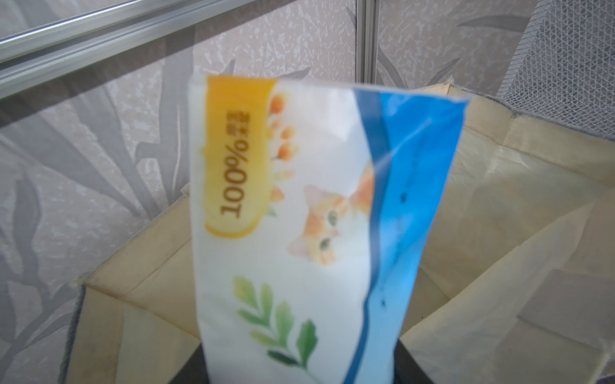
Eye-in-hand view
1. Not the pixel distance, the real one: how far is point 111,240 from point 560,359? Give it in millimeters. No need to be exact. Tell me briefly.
Straight line: 429 millimetres.
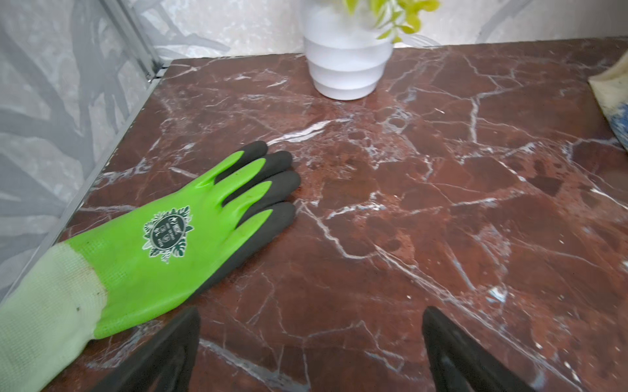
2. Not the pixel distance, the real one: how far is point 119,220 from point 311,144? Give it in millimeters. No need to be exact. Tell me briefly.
Straight line: 190 millimetres.
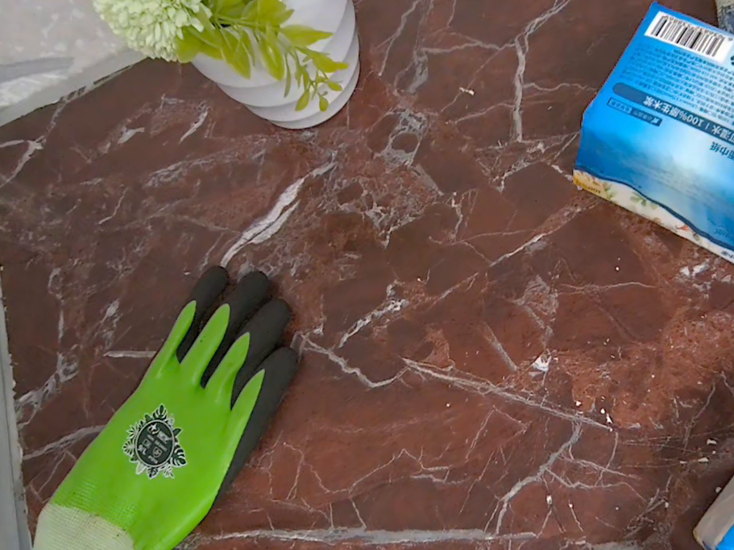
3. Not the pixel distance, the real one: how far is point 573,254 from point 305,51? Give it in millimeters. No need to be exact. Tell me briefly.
Straight line: 197 millimetres.
